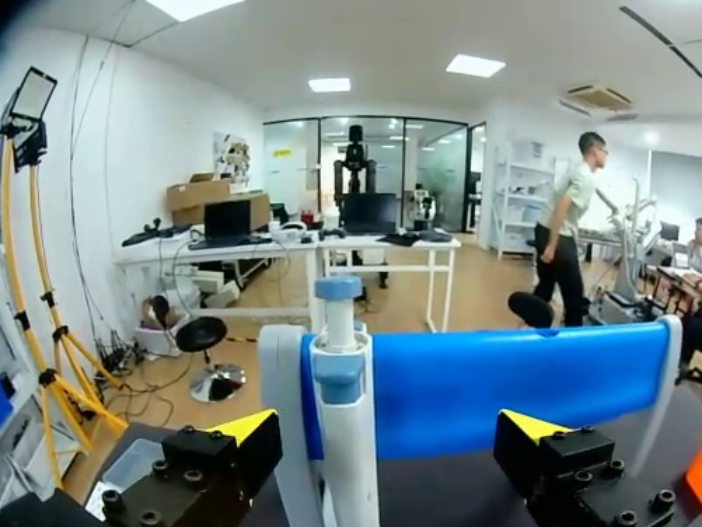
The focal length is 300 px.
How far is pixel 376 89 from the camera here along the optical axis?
168.27 inches

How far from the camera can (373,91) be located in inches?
174.34

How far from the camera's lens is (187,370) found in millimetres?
1703

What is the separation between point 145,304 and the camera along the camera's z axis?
69.16 inches

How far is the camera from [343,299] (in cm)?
11.2

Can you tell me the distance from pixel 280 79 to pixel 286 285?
2.941 metres

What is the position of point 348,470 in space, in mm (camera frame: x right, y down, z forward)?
(-4, 88, 106)

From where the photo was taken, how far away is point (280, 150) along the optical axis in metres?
5.401

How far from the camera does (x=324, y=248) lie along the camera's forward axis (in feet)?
5.323

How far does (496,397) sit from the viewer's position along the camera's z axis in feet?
0.434

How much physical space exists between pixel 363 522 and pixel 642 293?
9.862 feet

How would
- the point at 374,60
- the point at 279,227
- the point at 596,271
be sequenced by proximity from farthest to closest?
the point at 596,271, the point at 374,60, the point at 279,227

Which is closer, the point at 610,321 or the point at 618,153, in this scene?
the point at 610,321

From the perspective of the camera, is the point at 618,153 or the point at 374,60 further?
the point at 618,153

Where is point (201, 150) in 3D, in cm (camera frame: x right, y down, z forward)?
(-190.8, -147.3, 324.3)

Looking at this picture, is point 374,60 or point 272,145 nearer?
point 374,60

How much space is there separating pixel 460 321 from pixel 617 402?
2.263m

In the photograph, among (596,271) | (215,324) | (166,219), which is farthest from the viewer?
(596,271)

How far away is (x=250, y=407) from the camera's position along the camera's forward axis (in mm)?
1418

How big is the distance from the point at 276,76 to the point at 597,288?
4.690 meters

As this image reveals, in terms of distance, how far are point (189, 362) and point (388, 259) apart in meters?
2.566

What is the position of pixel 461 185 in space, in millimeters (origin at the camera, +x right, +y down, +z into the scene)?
(2106, -1576, 5414)

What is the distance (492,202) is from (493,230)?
1.493 feet
